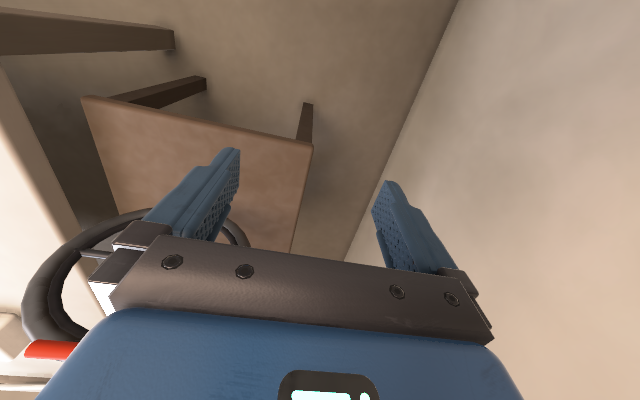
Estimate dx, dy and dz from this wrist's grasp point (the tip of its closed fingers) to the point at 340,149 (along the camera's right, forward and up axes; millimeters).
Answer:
(118, 1077, 265)

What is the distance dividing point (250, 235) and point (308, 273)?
29.56 inches

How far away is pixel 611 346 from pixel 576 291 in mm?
80

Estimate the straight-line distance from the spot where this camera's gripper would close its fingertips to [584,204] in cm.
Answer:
53.7

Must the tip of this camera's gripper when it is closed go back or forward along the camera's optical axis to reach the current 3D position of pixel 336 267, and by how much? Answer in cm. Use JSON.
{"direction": "back", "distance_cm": 8.6}

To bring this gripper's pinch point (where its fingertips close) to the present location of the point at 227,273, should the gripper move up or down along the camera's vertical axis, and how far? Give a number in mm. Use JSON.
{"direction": "down", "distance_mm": 30}

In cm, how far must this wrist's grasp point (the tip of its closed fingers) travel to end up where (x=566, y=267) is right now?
53.8

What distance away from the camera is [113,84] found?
3.391 feet

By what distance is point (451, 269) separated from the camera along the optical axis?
91mm

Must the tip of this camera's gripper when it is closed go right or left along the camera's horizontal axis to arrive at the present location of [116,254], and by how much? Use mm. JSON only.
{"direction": "left", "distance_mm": 53}

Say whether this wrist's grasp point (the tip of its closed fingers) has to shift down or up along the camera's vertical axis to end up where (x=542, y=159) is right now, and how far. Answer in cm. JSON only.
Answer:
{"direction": "up", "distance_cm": 7.5}

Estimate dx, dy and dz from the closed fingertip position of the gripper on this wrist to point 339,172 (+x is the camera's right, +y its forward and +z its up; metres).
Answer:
(0.120, 1.157, 0.149)

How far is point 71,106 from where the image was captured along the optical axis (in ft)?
3.557

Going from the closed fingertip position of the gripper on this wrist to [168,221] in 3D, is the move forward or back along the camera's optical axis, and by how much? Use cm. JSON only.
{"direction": "back", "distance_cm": 7.5}

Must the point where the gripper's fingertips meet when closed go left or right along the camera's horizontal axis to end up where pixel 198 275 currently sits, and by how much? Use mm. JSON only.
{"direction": "left", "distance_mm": 24}

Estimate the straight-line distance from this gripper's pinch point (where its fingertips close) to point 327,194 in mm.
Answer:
1244

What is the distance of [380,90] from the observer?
1065 millimetres

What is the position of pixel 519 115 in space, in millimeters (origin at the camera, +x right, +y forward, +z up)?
(488, 549, 207)

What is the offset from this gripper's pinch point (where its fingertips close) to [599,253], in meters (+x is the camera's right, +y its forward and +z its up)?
(0.466, 0.216, -0.100)

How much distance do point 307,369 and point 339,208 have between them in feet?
4.664
